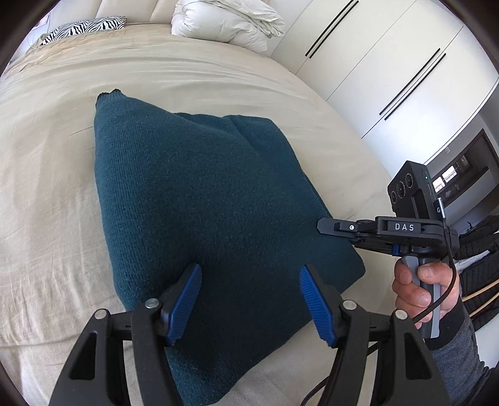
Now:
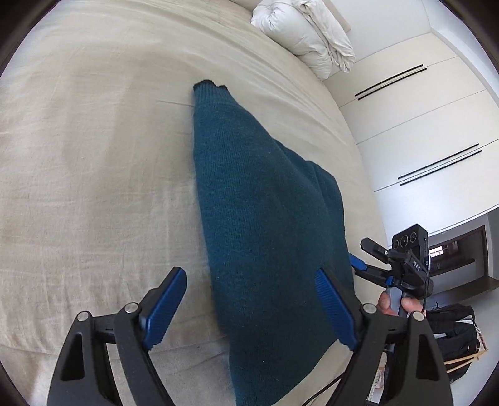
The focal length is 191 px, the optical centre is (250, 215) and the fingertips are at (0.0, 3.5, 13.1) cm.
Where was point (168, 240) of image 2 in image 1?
[80, 232]
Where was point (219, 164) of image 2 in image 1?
[110, 156]
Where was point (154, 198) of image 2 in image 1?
[69, 204]
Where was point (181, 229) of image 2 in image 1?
[90, 220]
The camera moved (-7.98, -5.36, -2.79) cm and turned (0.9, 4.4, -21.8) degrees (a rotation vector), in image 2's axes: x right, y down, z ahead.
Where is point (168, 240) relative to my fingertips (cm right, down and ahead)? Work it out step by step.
Same point in image 1: (80, 232)
Lens distortion: too large to triangulate
Depth by eye ≈ 12.2 cm
Right of the camera ≈ -5.7 cm
Down from the camera ≈ 1.7 cm
From the fingertips = (right, down, depth) − fingertips = (-5.7, 1.7, 12.2) − (0.0, 3.5, 13.1) = (-5.7, -1.8, -0.9) cm
Is that point where the fingertips would close? no
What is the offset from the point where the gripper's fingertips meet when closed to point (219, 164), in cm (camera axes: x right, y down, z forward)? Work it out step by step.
Same point in image 1: (110, 156)
Lens distortion: too large to triangulate
Depth by eye ≈ 14.7 cm
Right of the camera ≈ -2.5 cm
Down from the camera ≈ -4.1 cm
From the fingertips = (right, down, depth) − fingertips = (-2.5, -4.1, 14.7) − (0.0, 3.5, 13.1) = (-2.5, -7.6, 1.6) cm
Is that point where the fingertips would close? no
